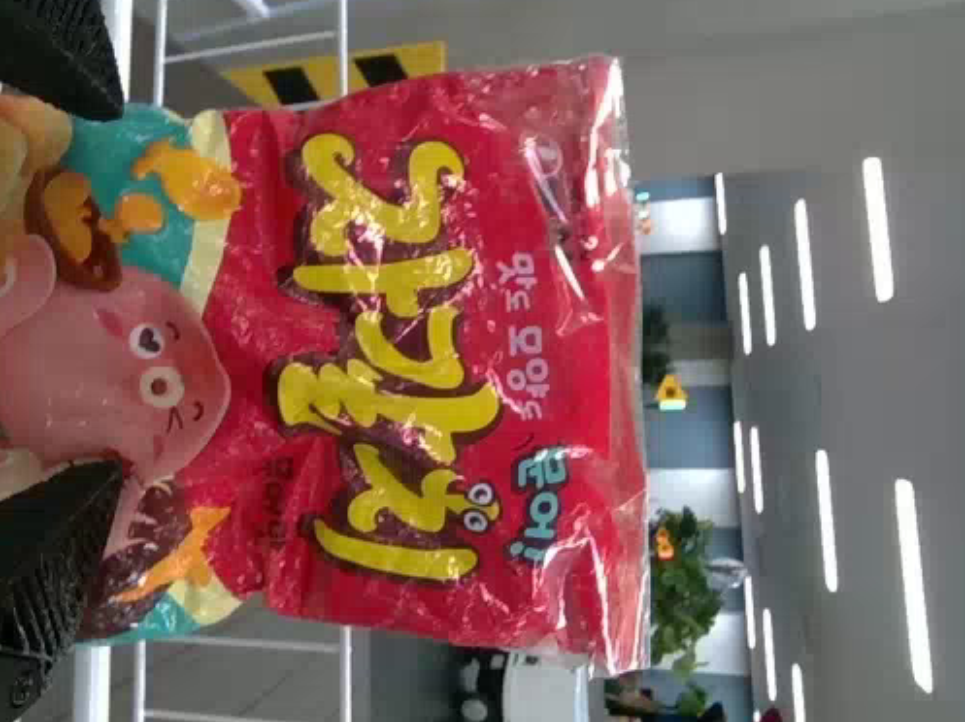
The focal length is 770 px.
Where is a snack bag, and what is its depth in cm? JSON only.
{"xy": [342, 325], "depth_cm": 18.4}
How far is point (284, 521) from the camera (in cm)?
19.0
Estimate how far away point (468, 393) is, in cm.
18.3
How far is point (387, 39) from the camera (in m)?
1.413
